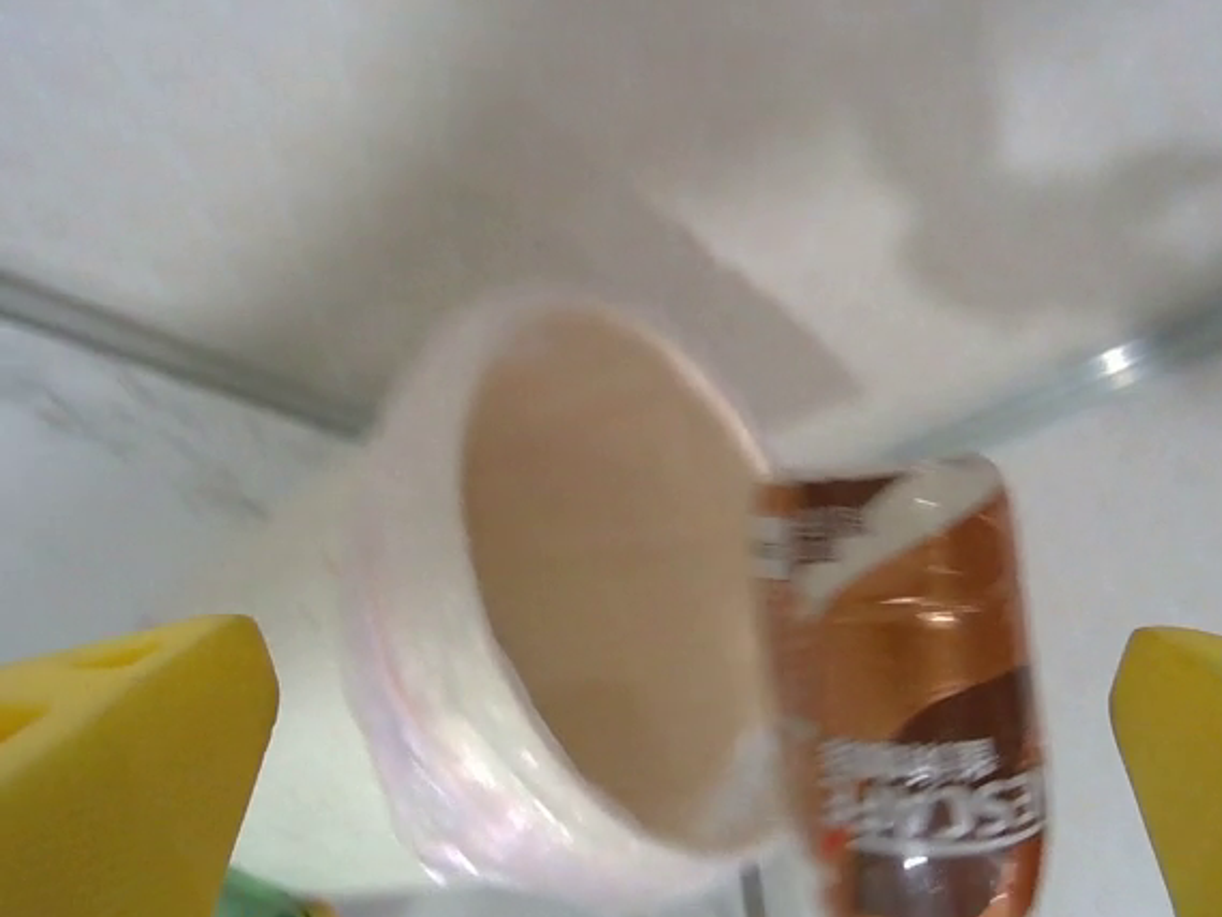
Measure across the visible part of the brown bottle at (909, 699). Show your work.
Real size ≈ 5.2 cm
Endpoints: (783, 716), (1030, 684)
Size in pixels = √((1030 - 783)² + (716 - 684)²) = 249 px
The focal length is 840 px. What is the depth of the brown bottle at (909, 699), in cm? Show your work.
Distance from the camera = focal length × real size / size in pixels = 840 × 5.2 / 249 = 17.5 cm
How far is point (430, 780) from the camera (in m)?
0.293
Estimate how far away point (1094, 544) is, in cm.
74.5
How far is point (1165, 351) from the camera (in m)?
0.747
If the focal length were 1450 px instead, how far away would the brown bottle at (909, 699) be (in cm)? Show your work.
Distance from the camera = focal length × real size / size in pixels = 1450 × 5.2 / 249 = 30.3 cm
